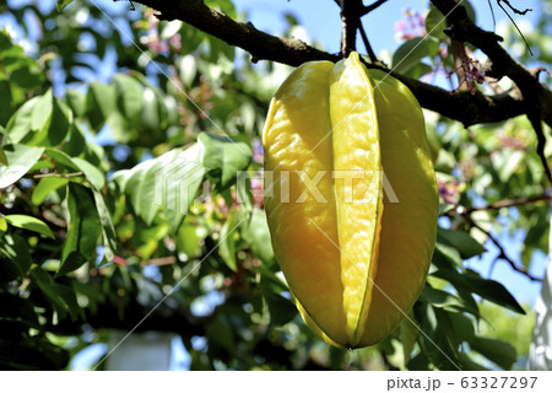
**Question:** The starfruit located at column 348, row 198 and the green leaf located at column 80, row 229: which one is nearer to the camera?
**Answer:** Out of the starfruit located at column 348, row 198 and the green leaf located at column 80, row 229, closest to the camera is the starfruit.

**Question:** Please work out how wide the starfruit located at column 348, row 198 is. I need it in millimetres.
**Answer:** A grasp on the starfruit located at column 348, row 198 requires a jaw opening of about 70 mm.

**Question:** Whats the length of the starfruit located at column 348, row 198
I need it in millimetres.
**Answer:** Judging from the image, the starfruit located at column 348, row 198 is about 118 mm long.

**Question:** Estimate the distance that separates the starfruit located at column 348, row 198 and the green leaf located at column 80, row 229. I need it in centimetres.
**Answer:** The 3D distance between the starfruit located at column 348, row 198 and the green leaf located at column 80, row 229 comes to 17.0 cm.

